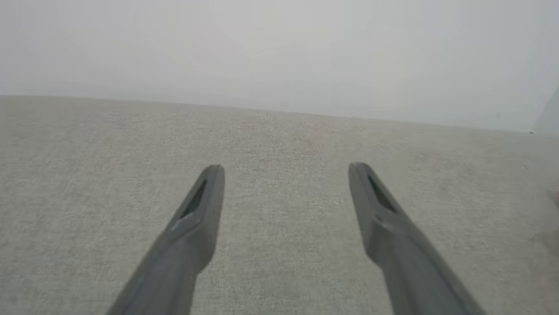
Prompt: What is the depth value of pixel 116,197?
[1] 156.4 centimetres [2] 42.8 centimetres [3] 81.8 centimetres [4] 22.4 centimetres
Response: 4

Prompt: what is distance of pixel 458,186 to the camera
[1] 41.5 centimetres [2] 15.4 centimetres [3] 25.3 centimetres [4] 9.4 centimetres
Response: 3

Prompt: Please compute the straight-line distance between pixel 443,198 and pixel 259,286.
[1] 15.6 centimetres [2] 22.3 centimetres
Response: 1

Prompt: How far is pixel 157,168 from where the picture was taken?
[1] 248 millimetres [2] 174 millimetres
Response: 1

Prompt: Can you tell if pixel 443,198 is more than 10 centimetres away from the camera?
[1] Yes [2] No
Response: 1

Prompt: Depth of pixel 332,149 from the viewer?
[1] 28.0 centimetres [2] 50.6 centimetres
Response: 1

